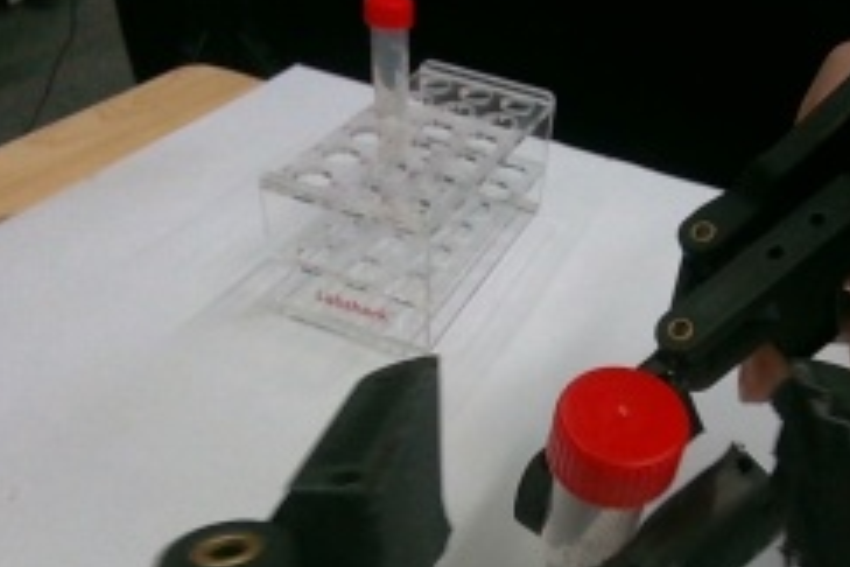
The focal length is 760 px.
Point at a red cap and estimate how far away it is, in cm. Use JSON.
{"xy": [620, 421], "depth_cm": 11.7}
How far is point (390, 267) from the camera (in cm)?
38.0
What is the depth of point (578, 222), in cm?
46.1
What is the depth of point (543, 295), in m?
0.40
